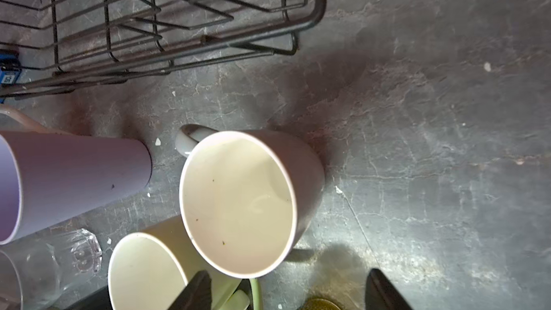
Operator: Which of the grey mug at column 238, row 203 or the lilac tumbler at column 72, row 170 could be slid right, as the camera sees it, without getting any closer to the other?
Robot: The grey mug.
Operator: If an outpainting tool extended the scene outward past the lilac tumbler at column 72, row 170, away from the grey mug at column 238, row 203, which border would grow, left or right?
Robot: Left.
